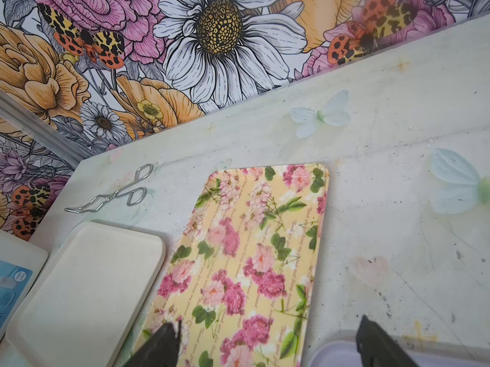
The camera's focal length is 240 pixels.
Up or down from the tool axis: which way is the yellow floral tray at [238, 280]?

down

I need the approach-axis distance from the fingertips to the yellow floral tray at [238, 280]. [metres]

0.162m

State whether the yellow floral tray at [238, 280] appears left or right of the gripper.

left

